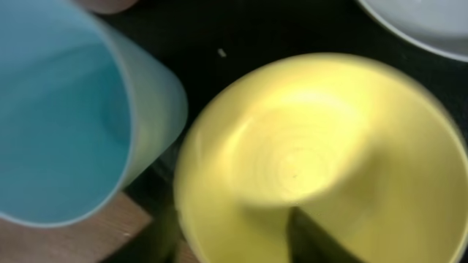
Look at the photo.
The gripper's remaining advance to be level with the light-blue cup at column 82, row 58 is 0.044 m.
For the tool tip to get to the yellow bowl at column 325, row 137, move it 0.055 m to the right, 0.010 m up and 0.054 m forward.
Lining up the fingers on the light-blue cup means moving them 0.071 m to the left and 0.056 m up.
